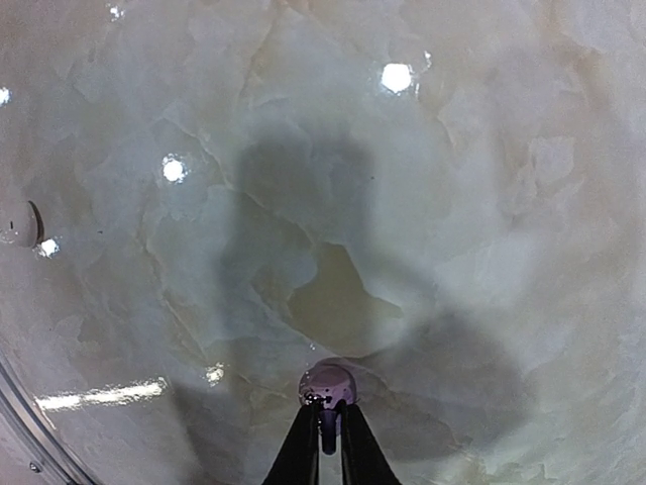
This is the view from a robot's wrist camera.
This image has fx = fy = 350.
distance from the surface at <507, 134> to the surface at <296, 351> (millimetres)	91
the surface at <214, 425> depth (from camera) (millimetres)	121
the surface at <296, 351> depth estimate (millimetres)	107
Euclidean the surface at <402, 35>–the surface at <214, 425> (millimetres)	151
